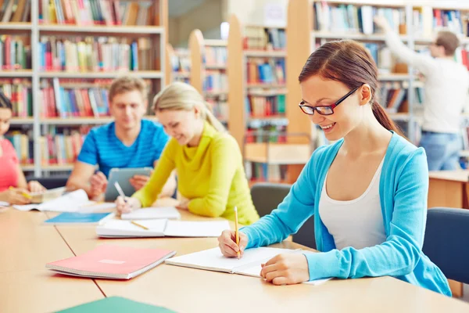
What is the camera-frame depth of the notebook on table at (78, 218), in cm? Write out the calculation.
Edges: (44, 222), (111, 213)
Physical span across the view ≈ 25.5 cm
Apparent span = √((111 - 44)² + (222 - 213)²) = 68 px
Focal length ≈ 550 px
Distance from the camera = focal length × physical span / apparent span = 550 × 25.5 / 68 = 206.2 cm
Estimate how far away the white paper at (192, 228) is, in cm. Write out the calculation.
Edges: (164, 229), (230, 228)
Physical span across the view ≈ 21.5 cm
Apparent span = √((230 - 164)² + (229 - 228)²) = 66 px
Distance from the camera = focal length × physical span / apparent span = 550 × 21.5 / 66 = 179.2 cm
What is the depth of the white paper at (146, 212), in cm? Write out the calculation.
Edges: (121, 214), (180, 214)
Physical span across the view ≈ 22.6 cm
Apparent span = 180 - 121 = 59 px
Distance from the camera = focal length × physical span / apparent span = 550 × 22.6 / 59 = 210.7 cm
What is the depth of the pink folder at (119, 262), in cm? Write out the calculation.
Edges: (46, 266), (175, 252)
Physical span across the view ≈ 31.6 cm
Apparent span = √((175 - 46)² + (266 - 252)²) = 130 px
Distance from the camera = focal length × physical span / apparent span = 550 × 31.6 / 130 = 133.7 cm
